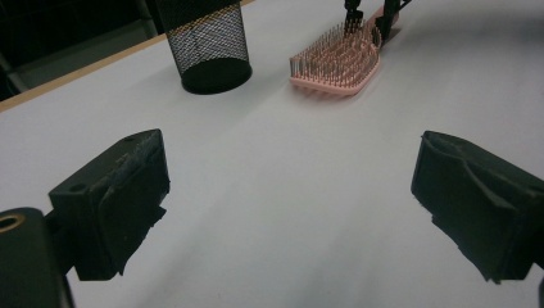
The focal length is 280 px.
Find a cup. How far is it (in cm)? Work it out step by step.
Pixel: (209, 44)
Edge pixels: (171, 49), (245, 38)
Size in the image = sqrt((245 - 171)**2 + (49 - 38)**2) = 75 px
Actual size ~ 7.6 cm
Distance from the camera = focal length * actual size / size in the image = 280 * 7.6 / 75 = 28.4 cm
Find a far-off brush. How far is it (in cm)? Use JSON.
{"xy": [336, 63], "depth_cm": 28.1}
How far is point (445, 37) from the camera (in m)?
0.347
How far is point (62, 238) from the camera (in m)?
0.062
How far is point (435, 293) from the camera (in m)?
0.129
